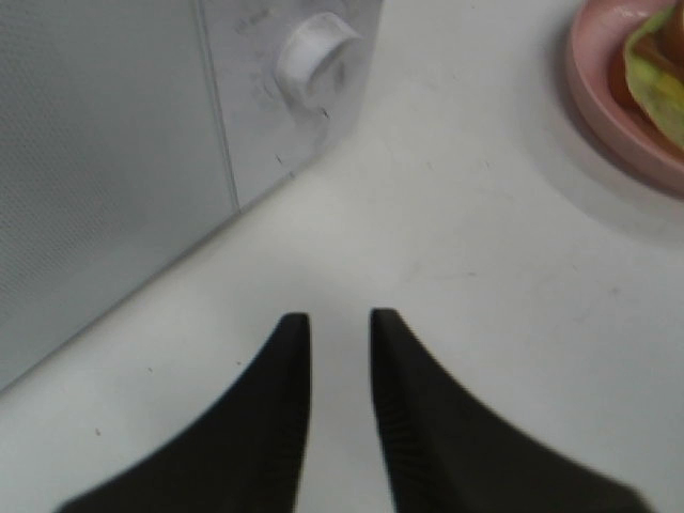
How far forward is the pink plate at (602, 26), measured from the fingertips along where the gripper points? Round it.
31 centimeters
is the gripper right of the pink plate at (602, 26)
no
